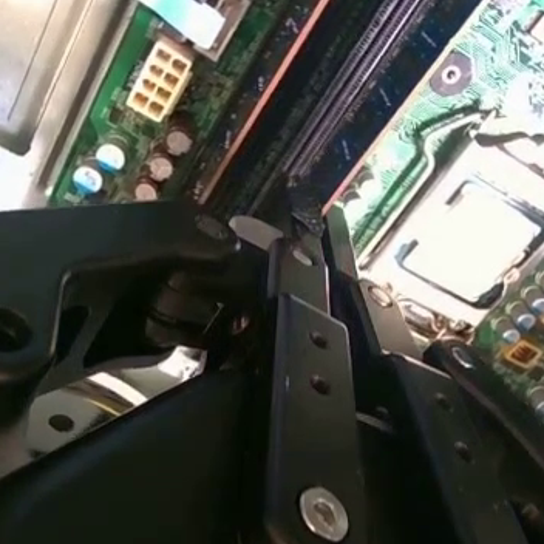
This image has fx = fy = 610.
Operator: Would you say the square processor socket at 489,215 is wider than 4cm? Return a boolean.
Robot: True
Operator: At what distance from the camera does the square processor socket at 489,215 appear? In cm, please. No need to be exact. Tell me briefly.
Robot: About 19cm.
